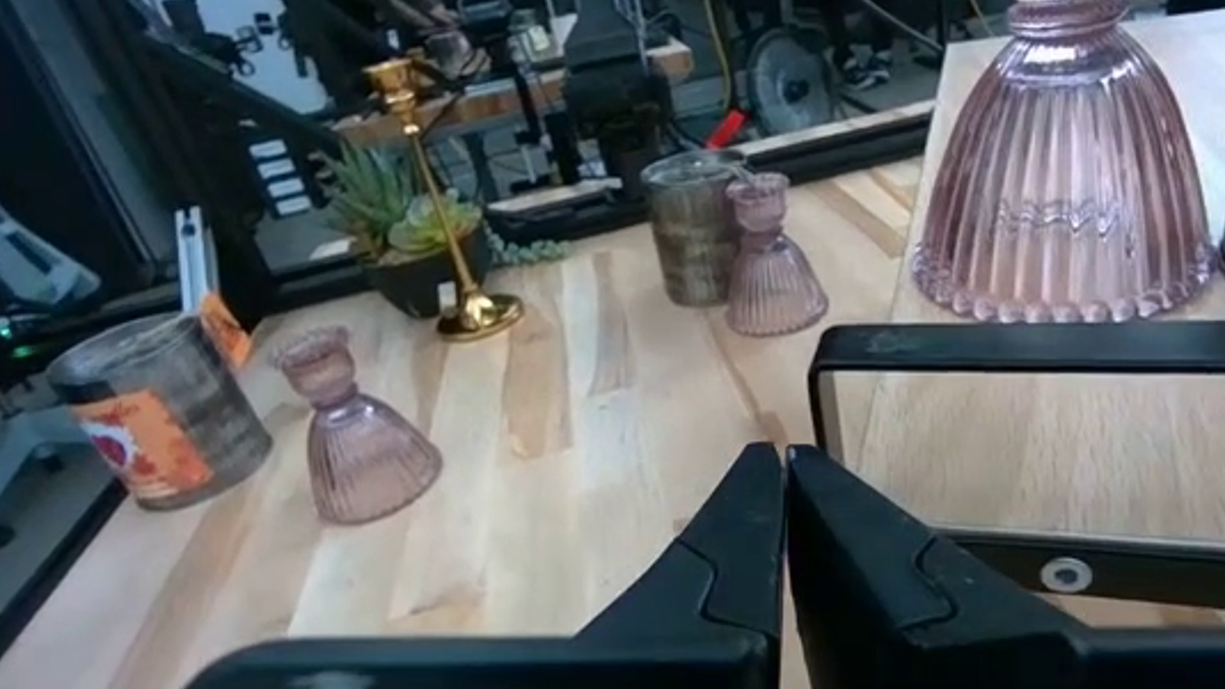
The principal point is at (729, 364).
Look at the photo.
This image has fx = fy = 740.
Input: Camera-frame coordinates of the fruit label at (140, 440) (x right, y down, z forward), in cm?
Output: (-32.3, 4.5, 40.7)
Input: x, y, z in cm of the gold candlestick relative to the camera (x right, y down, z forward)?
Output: (-18.4, -3.4, 56.4)
